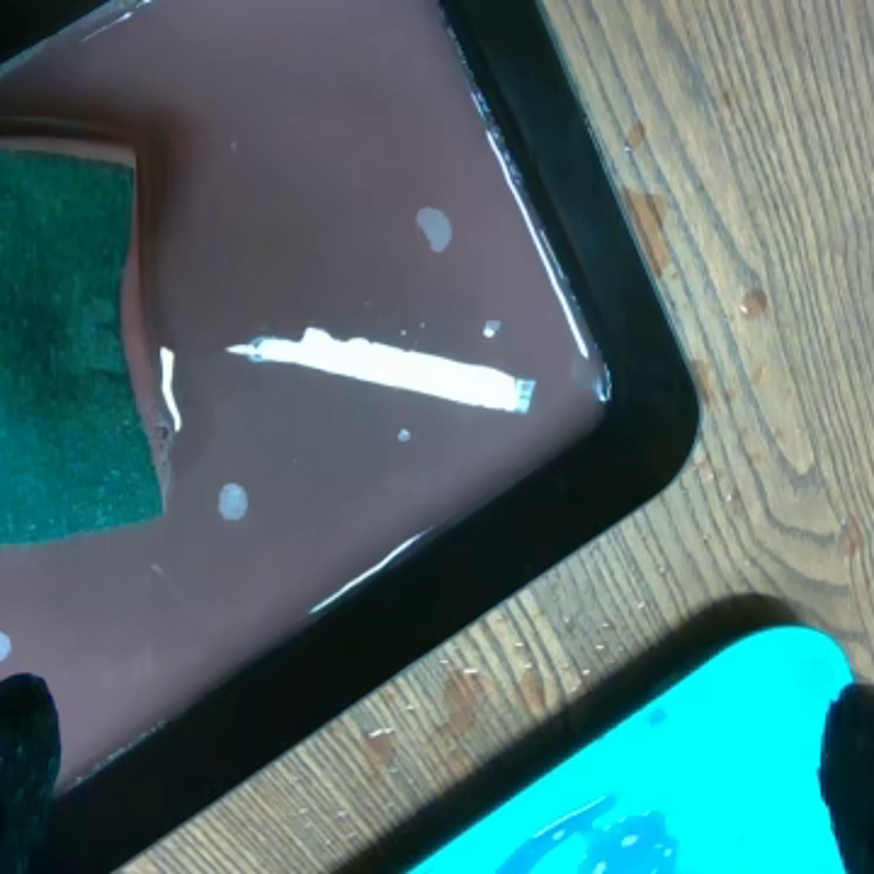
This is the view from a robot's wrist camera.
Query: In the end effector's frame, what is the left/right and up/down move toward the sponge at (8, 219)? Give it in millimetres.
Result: Go 92 mm to the left and 41 mm up.
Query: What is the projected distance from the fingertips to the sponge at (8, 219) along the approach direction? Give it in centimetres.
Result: About 10.0 cm, forward only.
